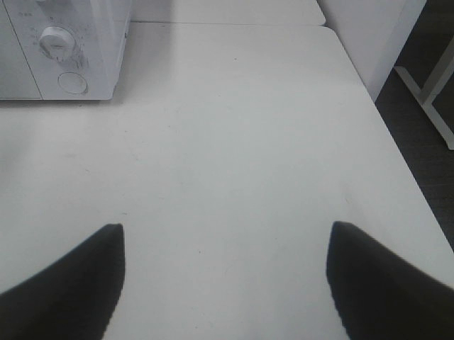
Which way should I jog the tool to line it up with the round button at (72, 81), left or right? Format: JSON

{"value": "left"}

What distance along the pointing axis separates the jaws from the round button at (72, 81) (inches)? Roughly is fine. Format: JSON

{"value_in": 15}

